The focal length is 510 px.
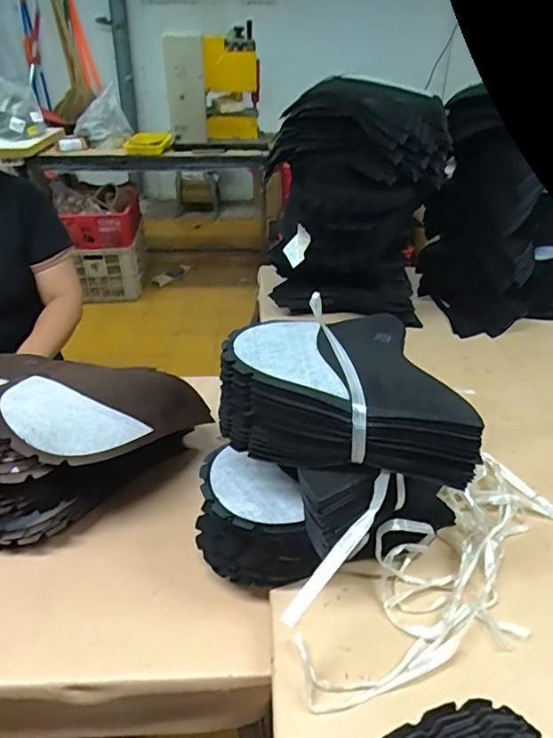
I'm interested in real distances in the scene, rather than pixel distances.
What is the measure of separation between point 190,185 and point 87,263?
2.929ft

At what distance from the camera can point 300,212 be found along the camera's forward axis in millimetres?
895

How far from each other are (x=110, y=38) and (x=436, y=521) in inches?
105.84

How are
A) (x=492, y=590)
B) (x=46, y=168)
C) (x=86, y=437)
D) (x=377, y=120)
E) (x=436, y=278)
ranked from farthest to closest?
(x=46, y=168)
(x=436, y=278)
(x=377, y=120)
(x=86, y=437)
(x=492, y=590)

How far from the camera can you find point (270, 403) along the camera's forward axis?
1.545 feet

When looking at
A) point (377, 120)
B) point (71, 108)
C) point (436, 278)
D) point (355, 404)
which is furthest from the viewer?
point (71, 108)

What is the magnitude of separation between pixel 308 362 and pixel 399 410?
0.099m

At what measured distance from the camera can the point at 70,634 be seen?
53.3 cm

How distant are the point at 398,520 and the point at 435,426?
5.41 inches

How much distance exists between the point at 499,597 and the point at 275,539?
0.240m

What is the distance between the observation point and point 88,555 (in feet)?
2.001

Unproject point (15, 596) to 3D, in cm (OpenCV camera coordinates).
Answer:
(-29.2, 25.4, 56.7)

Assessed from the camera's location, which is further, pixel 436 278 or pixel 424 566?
pixel 436 278

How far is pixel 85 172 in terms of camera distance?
6.299 feet

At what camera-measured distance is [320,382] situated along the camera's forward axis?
464mm

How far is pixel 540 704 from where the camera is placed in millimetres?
446

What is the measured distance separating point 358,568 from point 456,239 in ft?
2.048

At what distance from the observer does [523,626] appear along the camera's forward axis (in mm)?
498

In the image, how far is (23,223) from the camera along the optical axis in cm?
88.2

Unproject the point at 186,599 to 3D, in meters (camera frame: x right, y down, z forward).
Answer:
(-0.100, 0.256, 0.564)

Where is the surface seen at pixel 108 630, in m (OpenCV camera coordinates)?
(-0.178, 0.276, 0.535)

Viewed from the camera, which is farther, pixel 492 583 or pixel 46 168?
pixel 46 168

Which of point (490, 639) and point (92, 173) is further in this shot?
point (92, 173)
